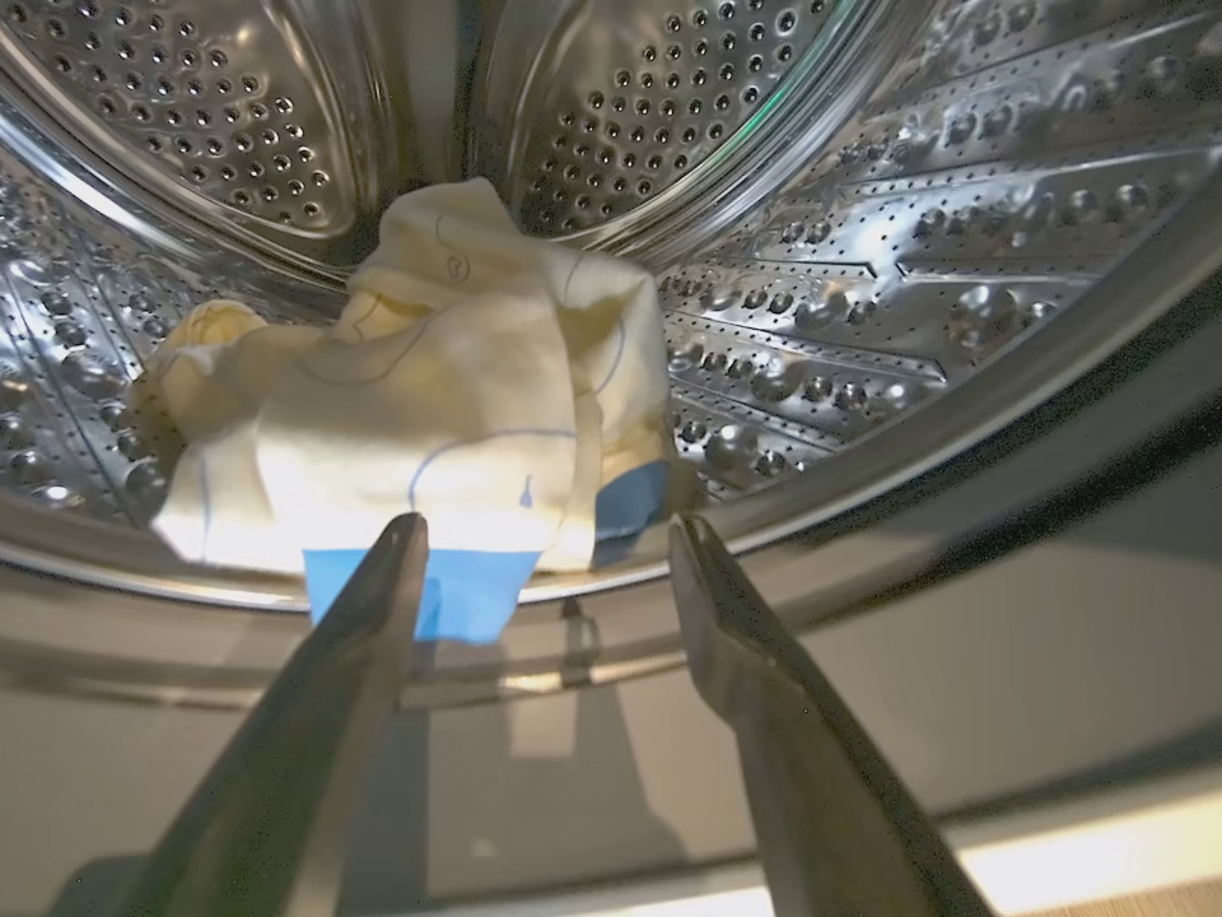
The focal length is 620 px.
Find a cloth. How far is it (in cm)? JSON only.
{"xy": [461, 409], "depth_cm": 15.1}
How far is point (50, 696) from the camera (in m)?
0.13
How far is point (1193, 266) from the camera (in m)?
0.11
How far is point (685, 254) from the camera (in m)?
0.35
